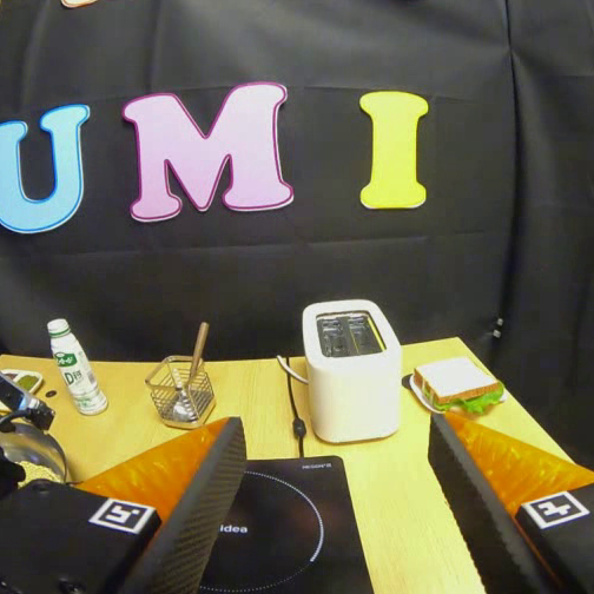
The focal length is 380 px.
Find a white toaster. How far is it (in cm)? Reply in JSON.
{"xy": [350, 341], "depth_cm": 53.5}
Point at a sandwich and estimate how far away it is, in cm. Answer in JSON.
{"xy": [455, 384], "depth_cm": 54.0}
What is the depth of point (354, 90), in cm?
87.3
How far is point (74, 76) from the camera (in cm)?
67.8
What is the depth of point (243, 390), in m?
0.649
